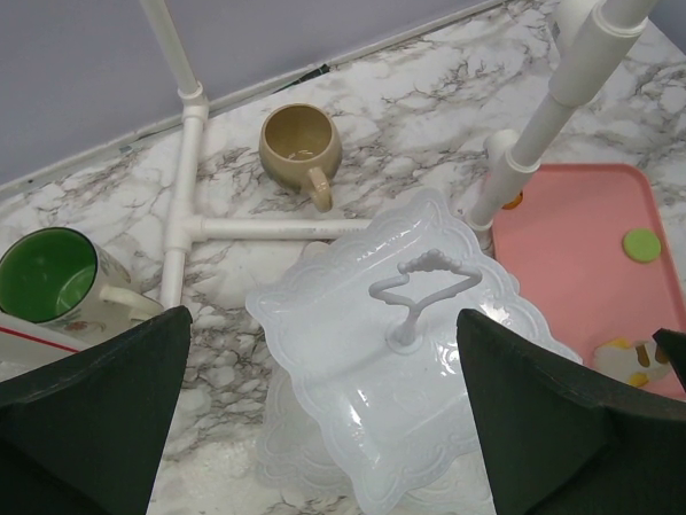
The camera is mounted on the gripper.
[request] What's the z-distance of the spot at 10,62 from the camera? Answer in a sentence.
[reply] It's 481mm away.
[request] What's the distance from my viewpoint to the spot at 661,32? Answer in a sentence.
[reply] I'd say 709mm.
[request] Depth difference? the spot at 531,38 vs. the spot at 601,194. Answer in a sentence.
[reply] It's 106mm deeper.
[request] From where this photo was taken, how far away is the spot at 63,47? Tell me briefly.
[reply] 491mm or so.
[request] What distance separates the spot at 320,233 from the camera? Tell me briefly.
[reply] Roughly 553mm from the viewpoint.
[request] Depth estimate for the spot at 265,295, please. Tell me briefly.
[reply] Approximately 279mm.
